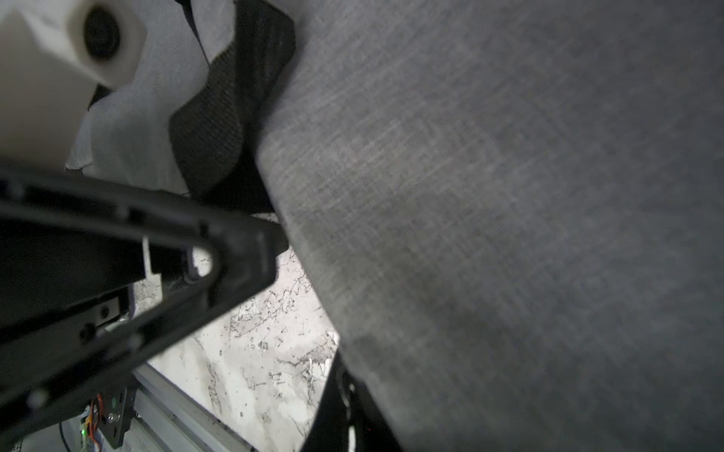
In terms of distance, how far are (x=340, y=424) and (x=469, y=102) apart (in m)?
0.084

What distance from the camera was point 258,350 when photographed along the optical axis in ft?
0.685

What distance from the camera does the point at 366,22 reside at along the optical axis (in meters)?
0.076

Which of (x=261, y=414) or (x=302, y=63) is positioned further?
(x=261, y=414)

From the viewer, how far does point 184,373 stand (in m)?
0.259

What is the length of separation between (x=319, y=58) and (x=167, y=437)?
369 millimetres

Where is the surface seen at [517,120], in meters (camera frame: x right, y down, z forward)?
(0.042, -0.025, 0.067)

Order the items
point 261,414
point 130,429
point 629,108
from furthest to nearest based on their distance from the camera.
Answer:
point 130,429 > point 261,414 > point 629,108

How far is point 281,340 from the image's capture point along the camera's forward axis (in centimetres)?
19.7

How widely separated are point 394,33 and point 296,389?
206 mm

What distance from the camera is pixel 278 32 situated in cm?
7.8

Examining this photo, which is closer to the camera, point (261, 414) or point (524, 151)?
point (524, 151)

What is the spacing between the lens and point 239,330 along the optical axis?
22.4cm

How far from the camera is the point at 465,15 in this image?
0.069 m

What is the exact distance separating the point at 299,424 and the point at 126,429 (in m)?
0.276

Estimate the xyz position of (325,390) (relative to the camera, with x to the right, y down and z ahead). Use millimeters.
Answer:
(-9, 44, 72)

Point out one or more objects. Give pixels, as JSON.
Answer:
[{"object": "bag", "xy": [510, 196]}]

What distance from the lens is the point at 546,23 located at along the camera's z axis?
6.7 cm
